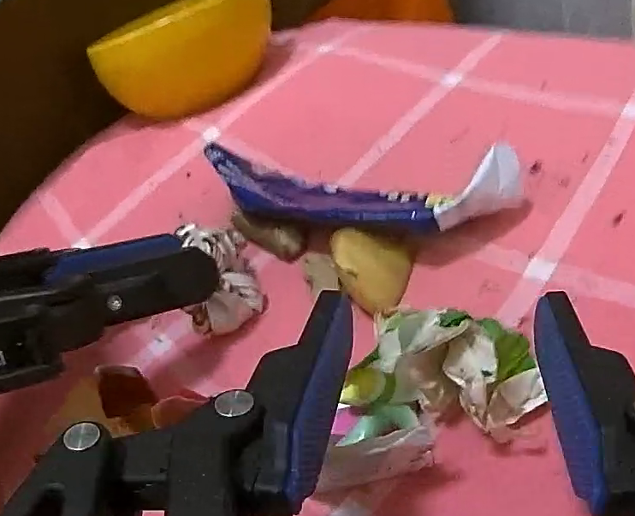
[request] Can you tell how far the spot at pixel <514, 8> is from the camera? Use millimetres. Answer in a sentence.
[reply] The spot at pixel <514, 8> sits 625mm from the camera.
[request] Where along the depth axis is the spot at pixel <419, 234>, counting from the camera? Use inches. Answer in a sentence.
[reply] The z-distance from the camera to the spot at pixel <419, 234> is 7.8in.
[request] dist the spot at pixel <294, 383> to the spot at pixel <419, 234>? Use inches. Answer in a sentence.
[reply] The direct distance between the spot at pixel <294, 383> and the spot at pixel <419, 234> works out to 4.7in.
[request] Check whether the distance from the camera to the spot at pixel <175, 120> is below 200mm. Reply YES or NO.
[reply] NO.
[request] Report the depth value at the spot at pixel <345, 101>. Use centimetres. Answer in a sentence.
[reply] The estimated depth of the spot at pixel <345, 101> from the camera is 28.8cm.
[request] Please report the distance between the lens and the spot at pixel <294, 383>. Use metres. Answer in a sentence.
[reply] Seen from the camera, the spot at pixel <294, 383> lies at a depth of 0.091m.
